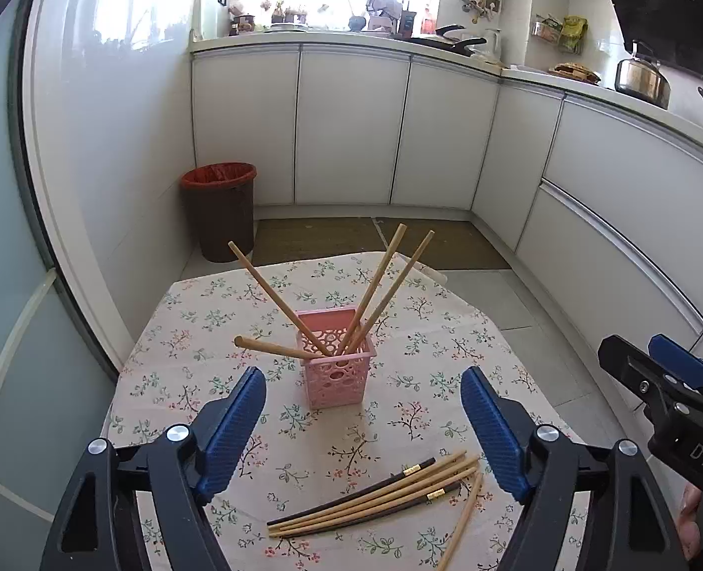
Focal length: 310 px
What's nearer the camera in this picture, the small table at pixel (175, 316) or the red liner at pixel (229, 173)?

The small table.

Now determine: point (488, 298) or point (114, 405), which is farther from the camera?

point (488, 298)

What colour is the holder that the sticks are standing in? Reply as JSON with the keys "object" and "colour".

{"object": "holder", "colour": "pink"}

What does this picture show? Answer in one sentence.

It shows robot grippers over a cloth-covered kitchen table with chopsticks, some standing in a holder and others lying on the cloth.

Okay, the pink perforated holder at pixel (337, 360) versus point (466, 144): which one's closer to the camera?

Closer: the pink perforated holder at pixel (337, 360)

Looking at this photo, what's the depth of point (609, 238)? (in centimeters) No need to be exact.

Point (609, 238) sits about 61 cm away.

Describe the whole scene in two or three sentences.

A table with a floral cloth stands in a kitchen, with a small holder containing several sticks and more sticks lying in front of it. Black robot grippers with blue pads reach in from the lower edge and the right side. Behind the table are pale cabinets, a waste bin and a counter with a kettle and other kitchen items.

